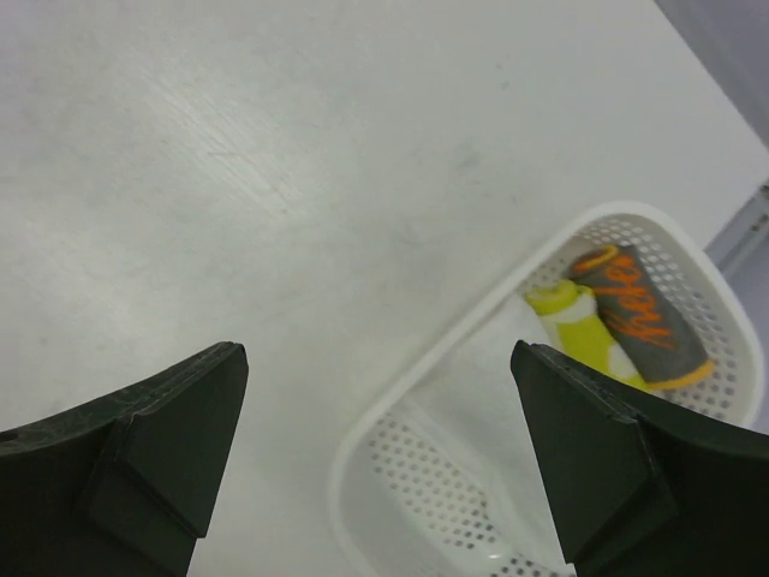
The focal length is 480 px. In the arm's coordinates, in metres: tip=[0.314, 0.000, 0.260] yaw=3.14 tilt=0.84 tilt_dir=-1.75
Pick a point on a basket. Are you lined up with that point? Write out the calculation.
Basket: at (410, 513)
Going straight down, the gripper lands at: (318, 295)
Error right in the picture: about 0.077 m
Error up in the picture: about -0.192 m
Picture right, in the arm's axes = (cos(yaw), sin(yaw)) = (cos(3.14), sin(3.14)) = (-1.000, 0.002)
Picture up, in the arm's axes = (-sin(yaw), cos(yaw)) = (-0.002, -1.000)
Move = error right * picture right + error up * picture up = 0.077 * (-1.000, 0.002) + (-0.192) * (-0.002, -1.000) = (-0.077, 0.192) m
Goal = tip + move = (0.314, 0.000) + (-0.077, 0.192) = (0.237, 0.192) m
Distance to move = sqrt((-0.077)^2 + 0.192^2) = 0.207 m
Lined up (within 0.02 m)? 0.207 >= 0.02, so no
